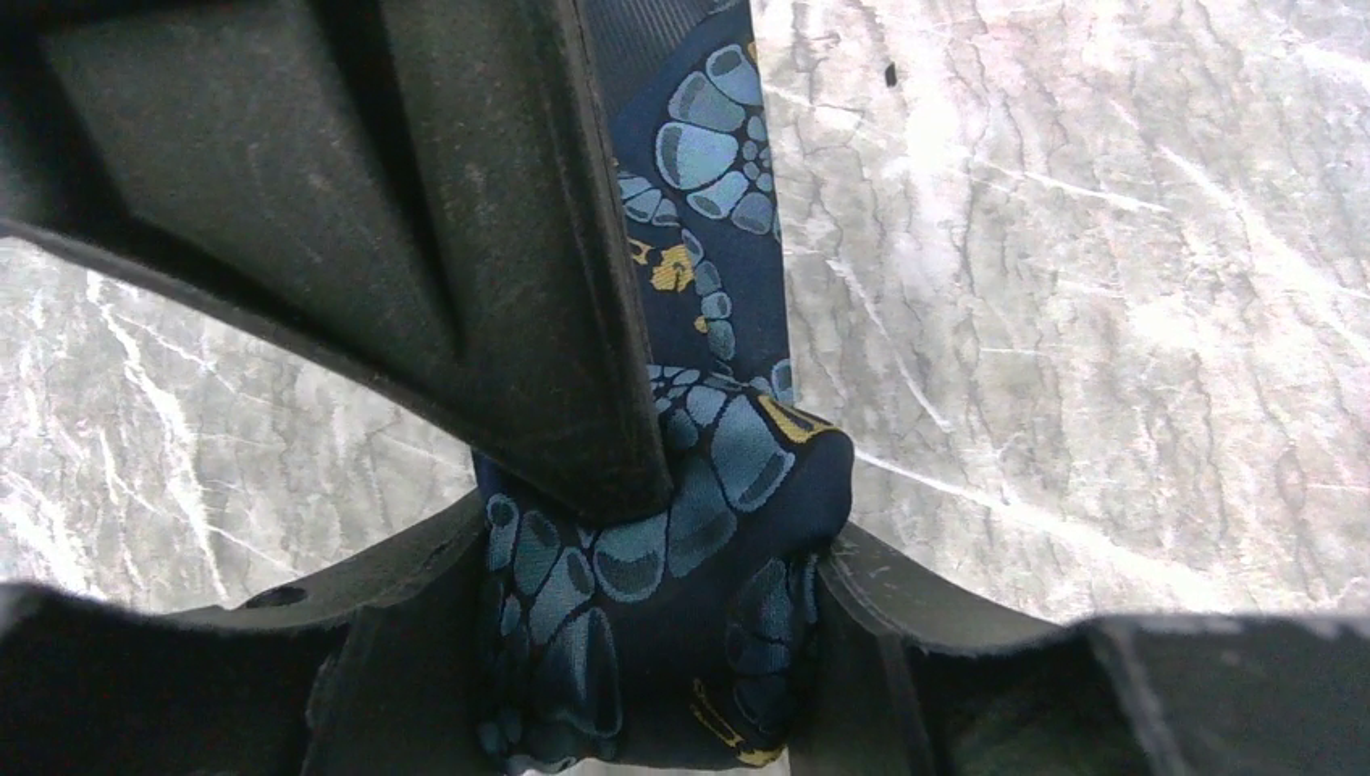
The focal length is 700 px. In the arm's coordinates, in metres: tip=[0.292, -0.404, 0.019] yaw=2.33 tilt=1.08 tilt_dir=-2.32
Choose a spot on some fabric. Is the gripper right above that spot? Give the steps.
Fabric: at (648, 615)
Spot straight below the gripper: (660, 477)
Gap right in the picture ≈ 0.007 m
Gap up in the picture ≈ -0.023 m
Picture right, in the arm's axes = (cos(yaw), sin(yaw)) = (cos(2.33), sin(2.33)) = (-0.688, 0.725)
Picture up, in the arm's axes = (-sin(yaw), cos(yaw)) = (-0.725, -0.688)
Move = gap right × picture right + gap up × picture up = 0.007 × (-0.688, 0.725) + (-0.023) × (-0.725, -0.688) = (0.012, 0.021) m
Goal = tip + move = (0.292, -0.404) + (0.012, 0.021) = (0.304, -0.383) m
Length of the move = √(0.012² + 0.021²) = 0.024 m
Lined up (within 0.02 m)? 0.024 ≥ 0.02, so no
